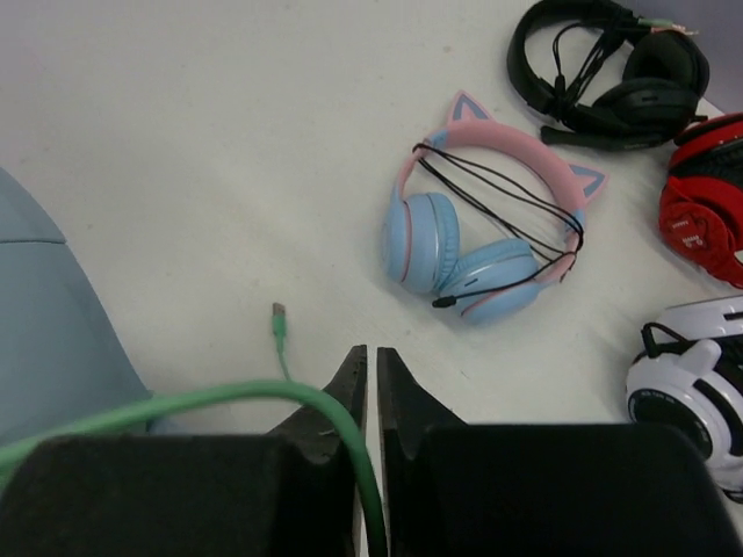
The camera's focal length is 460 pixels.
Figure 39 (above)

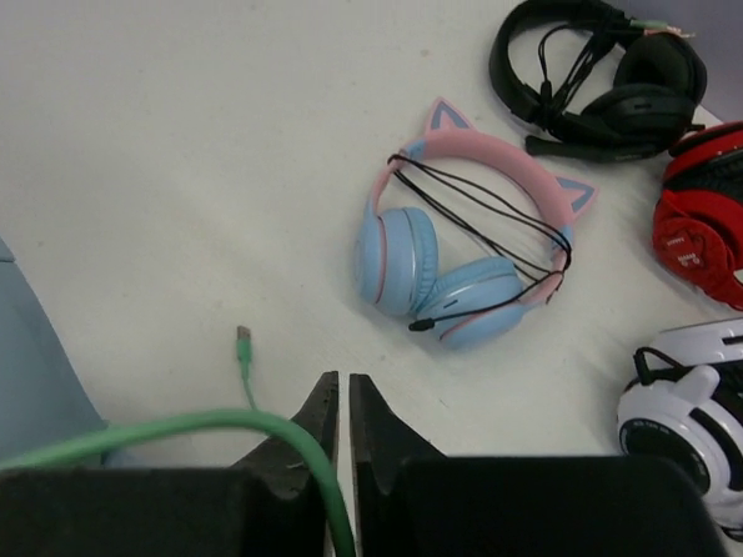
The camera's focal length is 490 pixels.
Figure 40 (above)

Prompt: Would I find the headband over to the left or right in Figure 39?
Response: right

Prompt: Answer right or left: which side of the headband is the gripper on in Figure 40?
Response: left

